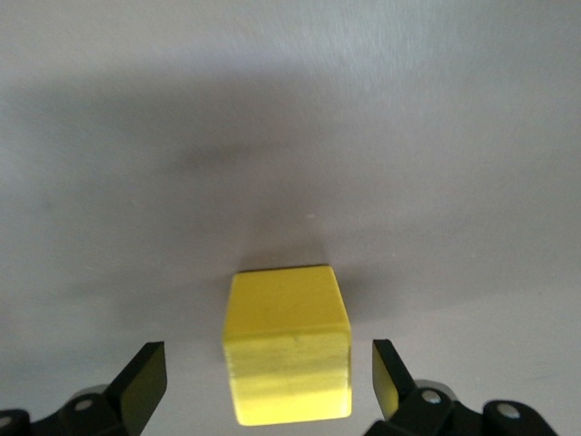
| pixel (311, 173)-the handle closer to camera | Not in frame |
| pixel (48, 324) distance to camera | 18.0 centimetres |
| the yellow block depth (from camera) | 13.2 centimetres |
